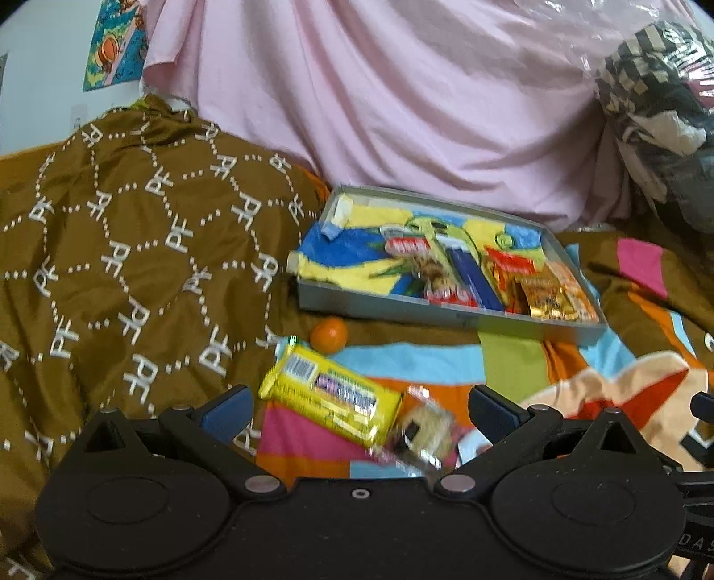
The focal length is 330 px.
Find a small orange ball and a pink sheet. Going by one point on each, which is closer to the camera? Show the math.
Small orange ball: at (330, 334), depth ≈ 29.9 cm
Pink sheet: at (379, 102), depth ≈ 45.0 cm
Depths: 29.9 < 45.0
Answer: small orange ball
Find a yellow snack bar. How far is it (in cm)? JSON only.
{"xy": [330, 395], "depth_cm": 25.4}
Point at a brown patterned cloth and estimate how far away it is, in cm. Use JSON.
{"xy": [134, 250], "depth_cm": 25.5}
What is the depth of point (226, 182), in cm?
31.4
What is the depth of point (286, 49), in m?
0.38
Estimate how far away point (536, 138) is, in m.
0.47
